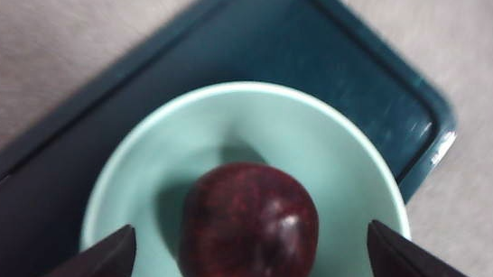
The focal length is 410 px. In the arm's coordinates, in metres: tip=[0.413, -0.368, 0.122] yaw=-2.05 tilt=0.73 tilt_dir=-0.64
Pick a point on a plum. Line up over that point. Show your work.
Plum: pixel (248, 237)
Going straight down, the gripper lands at: (246, 244)
Error right in the picture ≈ 0.001 m
Error up in the picture ≈ 0.003 m
Picture right, in the arm's axes = (cos(yaw), sin(yaw)) = (cos(-2.05), sin(-2.05)) = (-0.461, -0.887)
Picture up, in the arm's axes = (-sin(yaw), cos(yaw)) = (0.887, -0.461)
Move = error right × picture right + error up × picture up = 0.001 × (-0.461, -0.887) + 0.003 × (0.887, -0.461) = (0.002, -0.002) m
Goal = tip + move = (0.413, -0.368) + (0.002, -0.002) = (0.415, -0.370) m
Length of the move = √(0.002² + (-0.002)²) = 0.003 m
Lined up before moving (within 0.02 m)? 0.003 < 0.02, so yes
